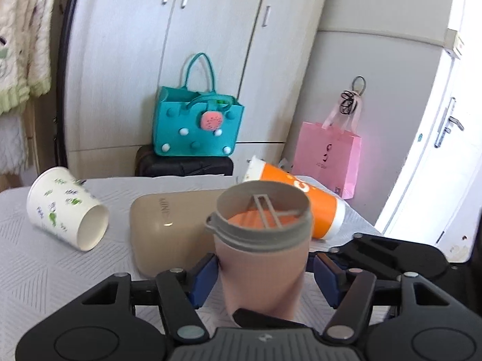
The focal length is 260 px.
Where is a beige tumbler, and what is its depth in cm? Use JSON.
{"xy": [276, 252], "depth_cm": 12.6}
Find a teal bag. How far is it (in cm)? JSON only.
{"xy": [193, 123], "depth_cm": 77.1}
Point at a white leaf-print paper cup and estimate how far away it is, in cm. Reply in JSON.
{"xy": [62, 207], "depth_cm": 18.5}
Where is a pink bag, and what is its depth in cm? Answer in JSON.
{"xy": [328, 150], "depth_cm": 101.2}
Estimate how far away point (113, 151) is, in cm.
83.7
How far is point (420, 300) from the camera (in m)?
0.080
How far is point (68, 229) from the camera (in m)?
0.185
